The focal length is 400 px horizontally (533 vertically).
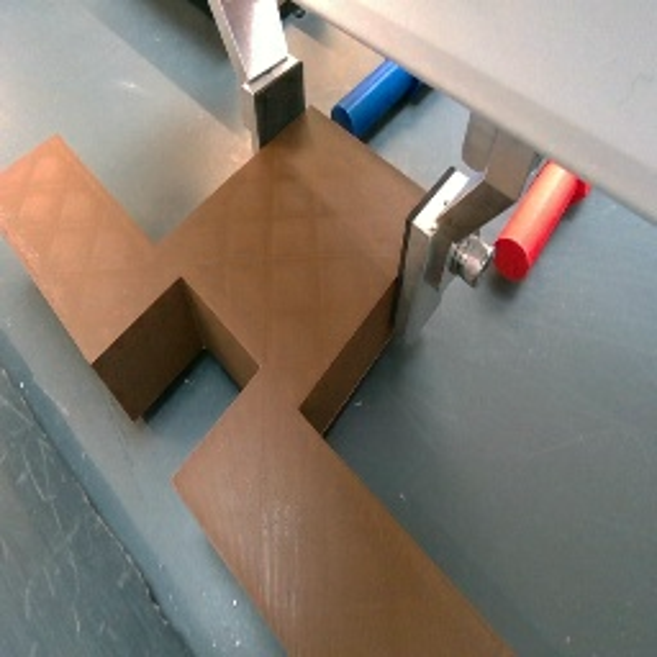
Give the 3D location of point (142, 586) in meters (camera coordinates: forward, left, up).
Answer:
(0.108, 0.049, -0.053)

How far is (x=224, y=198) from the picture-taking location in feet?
0.441

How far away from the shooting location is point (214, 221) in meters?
0.130

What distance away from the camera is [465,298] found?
15.8 centimetres

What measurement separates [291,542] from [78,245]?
9.6 cm

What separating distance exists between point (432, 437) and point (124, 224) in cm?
11.5

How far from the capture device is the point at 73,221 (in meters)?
0.130

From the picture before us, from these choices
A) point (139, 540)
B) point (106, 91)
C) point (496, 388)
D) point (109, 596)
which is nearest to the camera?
point (109, 596)

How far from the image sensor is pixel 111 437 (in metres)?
0.134

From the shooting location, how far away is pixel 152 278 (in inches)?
4.77

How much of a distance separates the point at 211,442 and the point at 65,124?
0.167 metres

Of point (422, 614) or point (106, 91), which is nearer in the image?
point (422, 614)

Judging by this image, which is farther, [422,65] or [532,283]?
[532,283]

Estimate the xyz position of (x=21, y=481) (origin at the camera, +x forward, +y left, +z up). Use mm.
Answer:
(111, 83, -32)

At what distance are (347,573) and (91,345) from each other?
0.083 meters

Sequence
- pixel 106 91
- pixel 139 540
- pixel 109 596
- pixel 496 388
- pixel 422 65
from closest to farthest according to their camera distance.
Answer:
1. pixel 422 65
2. pixel 109 596
3. pixel 139 540
4. pixel 496 388
5. pixel 106 91

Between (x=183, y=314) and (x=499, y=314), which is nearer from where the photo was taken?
(x=183, y=314)

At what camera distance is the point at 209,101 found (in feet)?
0.666

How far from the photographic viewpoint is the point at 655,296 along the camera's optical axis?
0.159 metres

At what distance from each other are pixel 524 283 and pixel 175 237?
13.3 centimetres

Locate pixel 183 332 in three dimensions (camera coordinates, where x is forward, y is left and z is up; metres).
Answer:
(0.134, 0.046, -0.001)

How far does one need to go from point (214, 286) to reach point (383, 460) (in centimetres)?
6.9

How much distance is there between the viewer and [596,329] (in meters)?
0.153
